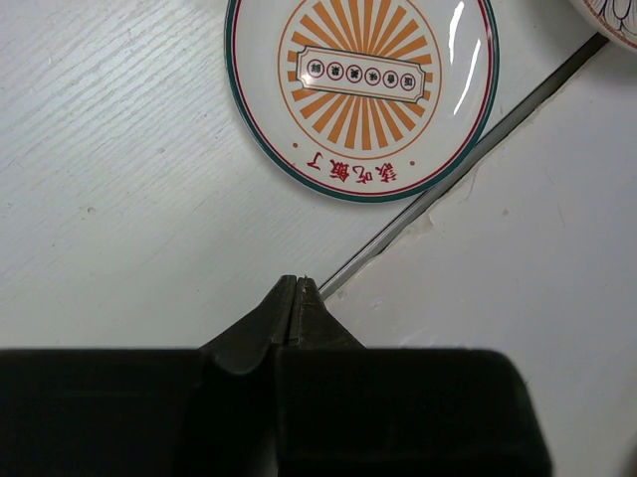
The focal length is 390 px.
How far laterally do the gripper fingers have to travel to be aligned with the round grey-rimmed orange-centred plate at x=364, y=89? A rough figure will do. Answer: 4 centimeters right
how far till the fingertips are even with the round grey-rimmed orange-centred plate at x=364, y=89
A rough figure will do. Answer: approx. 15 centimeters
